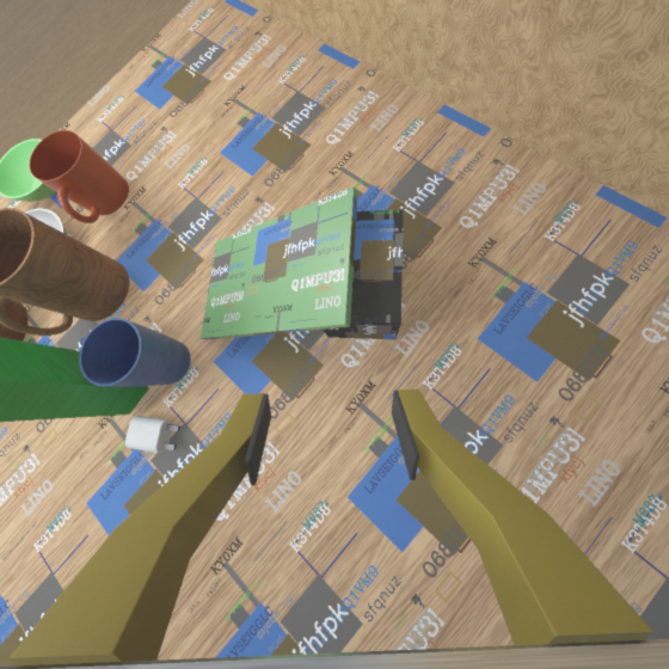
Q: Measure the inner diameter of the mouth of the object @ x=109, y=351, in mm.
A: 67
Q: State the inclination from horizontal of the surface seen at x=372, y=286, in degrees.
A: 0
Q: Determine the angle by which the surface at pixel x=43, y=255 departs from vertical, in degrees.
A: 0
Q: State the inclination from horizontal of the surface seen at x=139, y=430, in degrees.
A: 1
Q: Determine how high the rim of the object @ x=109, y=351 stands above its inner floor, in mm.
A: 90
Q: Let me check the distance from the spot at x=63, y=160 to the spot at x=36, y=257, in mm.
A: 231
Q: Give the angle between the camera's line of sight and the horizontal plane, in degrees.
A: 75
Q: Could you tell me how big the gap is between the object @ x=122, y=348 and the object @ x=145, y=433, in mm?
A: 40
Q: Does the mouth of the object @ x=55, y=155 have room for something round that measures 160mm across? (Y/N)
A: N
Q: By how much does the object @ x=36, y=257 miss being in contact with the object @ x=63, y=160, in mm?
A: 40
